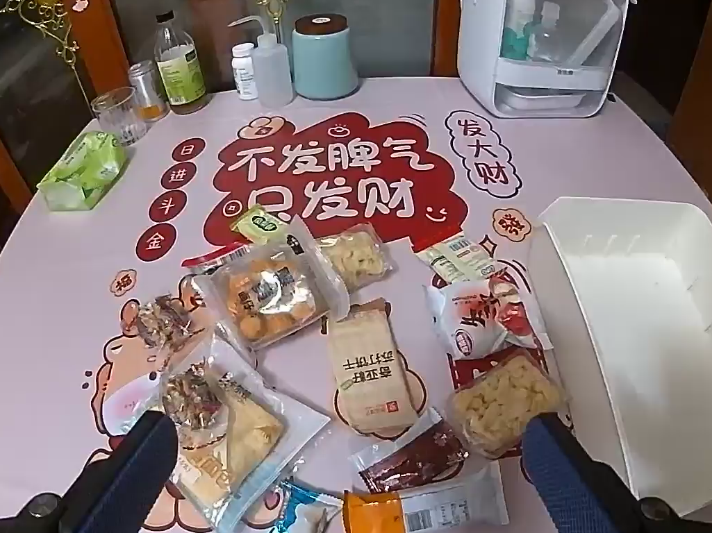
Question: Name the side of the squeeze bottle located at [271, 65] where the green tissue pack located at [85, 171] is, left or right.
Answer: Left.

Question: In a camera coordinate system whose z axis points into the scene, would the tall cracker pack located at [367, 370] sit at a higher z than the teal canister?
Answer: No.

Question: Which vertical line of a 3x3 composition grid lies farther from the pink table cover located at [71, 256]: right or left?
Answer: Right.

Question: Which way would a fan aimed from the green tissue pack located at [85, 171] at the tall cracker pack located at [367, 370] push the air, right or left as seen by the camera?
Answer: Right.

Question: Going straight to the green-labelled bottle located at [179, 65] from the teal canister, does the wrist move toward the image's right or left side?
Answer: Left.

